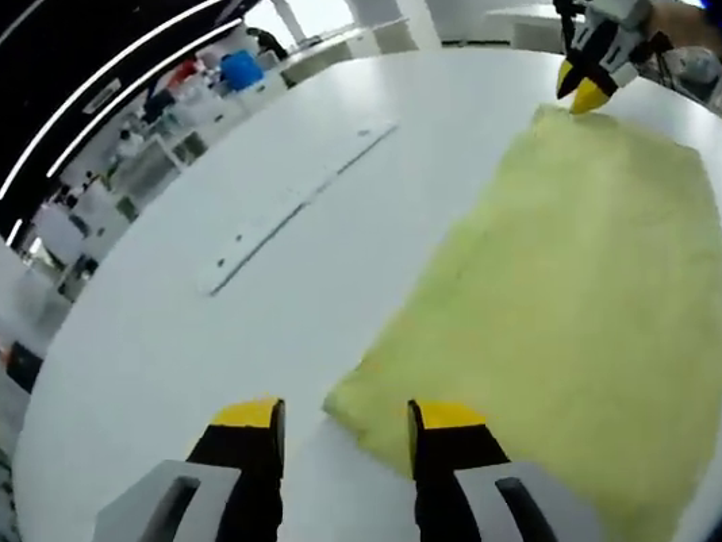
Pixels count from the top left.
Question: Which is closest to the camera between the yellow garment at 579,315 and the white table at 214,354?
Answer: The yellow garment

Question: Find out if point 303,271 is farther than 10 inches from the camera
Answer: No

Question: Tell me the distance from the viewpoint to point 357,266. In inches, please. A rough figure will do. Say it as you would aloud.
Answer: Eight inches

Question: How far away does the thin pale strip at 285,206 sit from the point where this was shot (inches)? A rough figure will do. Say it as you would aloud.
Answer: Eleven inches

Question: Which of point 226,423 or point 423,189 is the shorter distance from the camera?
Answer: Point 226,423

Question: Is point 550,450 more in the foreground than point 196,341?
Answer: Yes

